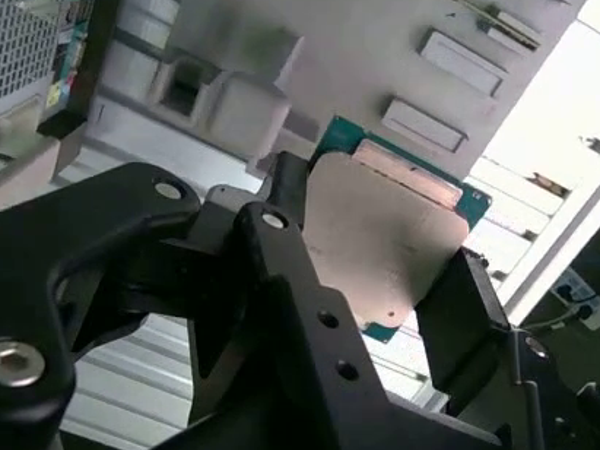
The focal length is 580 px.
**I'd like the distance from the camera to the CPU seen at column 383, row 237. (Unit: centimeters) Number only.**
14.8

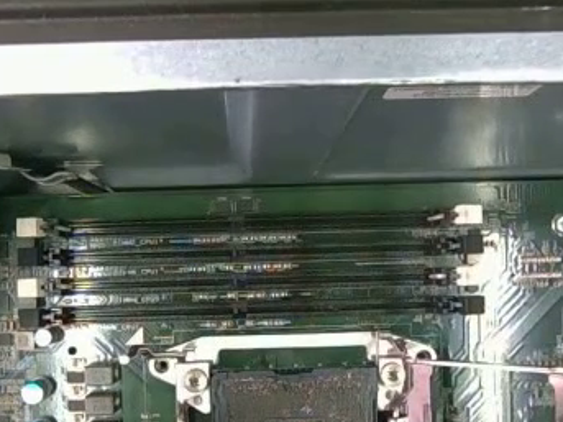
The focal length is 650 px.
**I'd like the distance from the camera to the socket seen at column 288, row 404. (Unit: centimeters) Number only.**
22.7

